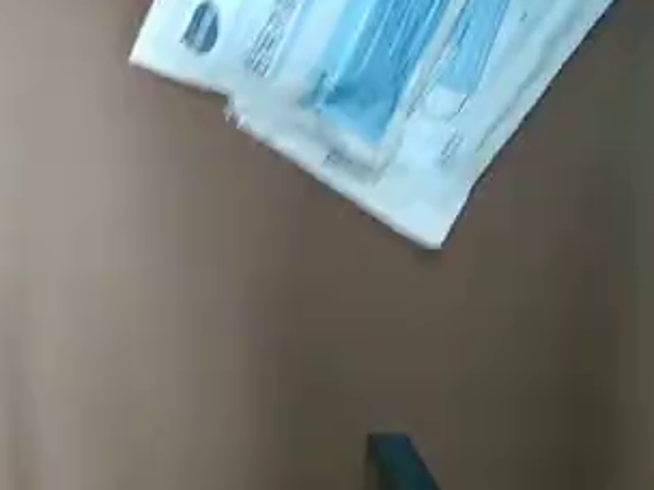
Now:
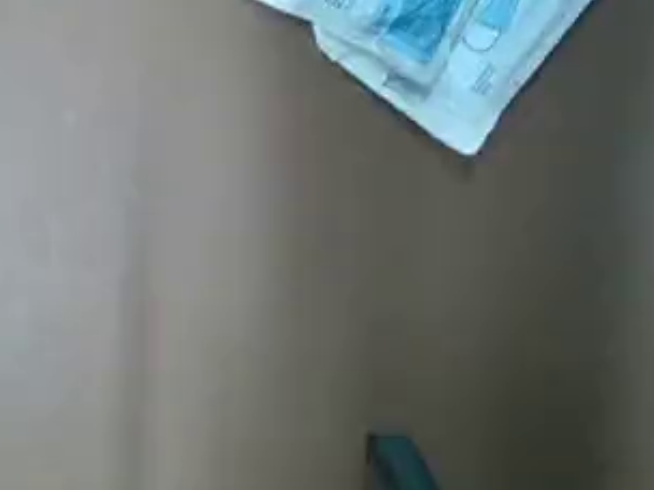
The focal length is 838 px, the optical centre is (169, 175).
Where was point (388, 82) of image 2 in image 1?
[329, 163]
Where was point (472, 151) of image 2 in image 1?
[436, 240]
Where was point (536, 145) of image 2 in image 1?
[515, 221]
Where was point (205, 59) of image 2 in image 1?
[95, 148]
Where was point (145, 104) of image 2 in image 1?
[23, 209]
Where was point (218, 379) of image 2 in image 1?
out of view
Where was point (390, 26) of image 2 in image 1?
[328, 97]
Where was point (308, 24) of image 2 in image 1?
[222, 98]
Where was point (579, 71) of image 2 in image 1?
[565, 130]
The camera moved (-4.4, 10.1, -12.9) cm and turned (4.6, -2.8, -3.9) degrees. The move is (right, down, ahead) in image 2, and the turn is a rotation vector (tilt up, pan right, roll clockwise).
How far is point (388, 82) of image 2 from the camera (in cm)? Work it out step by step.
Same point in image 1: (329, 163)
Lens distortion: small
With the camera's turn undone = (329, 163) rotated by (-4.6, 2.8, 3.9) degrees = (370, 243)
Shift in y = 243 - 82 = 161 px
Pixels from centre = 243 - 175 = 68 px
Depth = (focal length * move down - pixels from centre * move ahead) / shift = (838 * 10.1 - 68 * (-12.9)) / 161 = (8463.8 - (-877.2)) / 161 = 9341 / 161 = 58.0 cm
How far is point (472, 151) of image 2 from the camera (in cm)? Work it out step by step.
Same point in image 1: (436, 240)
Lens distortion: small
With the camera's turn undone = (436, 240) rotated by (-4.6, 2.8, 3.9) degrees = (477, 330)
Shift in y = 330 - 151 = 179 px
Pixels from centre = 330 - 175 = 155 px
Depth = (focal length * move down - pixels from centre * move ahead) / shift = (838 * 10.1 - 155 * (-12.9)) / 179 = (8463.8 - (-1999.5)) / 179 = 10463.3 / 179 = 58.5 cm
